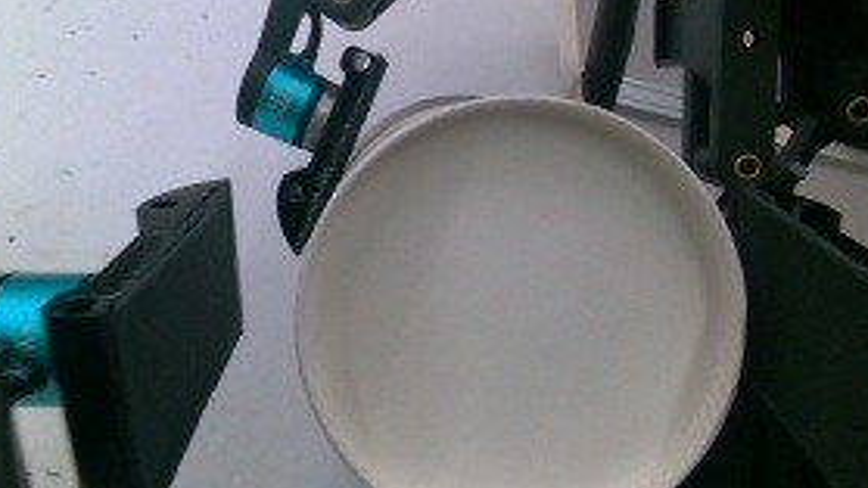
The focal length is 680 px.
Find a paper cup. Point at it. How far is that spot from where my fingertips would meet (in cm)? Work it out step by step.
Where the fingertips would meet: pixel (474, 258), depth ≈ 11.4 cm
Paper cup: pixel (524, 296), depth ≈ 8.5 cm
Ahead = object depth − fingertip depth = 8.5 − 11.4 = -2.9 cm
Right of the fingertips ≈ 0.4 cm
Down from the fingertips ≈ 0.3 cm
Distance = √(ahead² + right² + down²) = √((-2.9)² + 0.4² + 0.3²) = 2.9 cm
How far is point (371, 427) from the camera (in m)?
0.085
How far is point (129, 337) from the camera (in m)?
0.070
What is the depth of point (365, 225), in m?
0.084
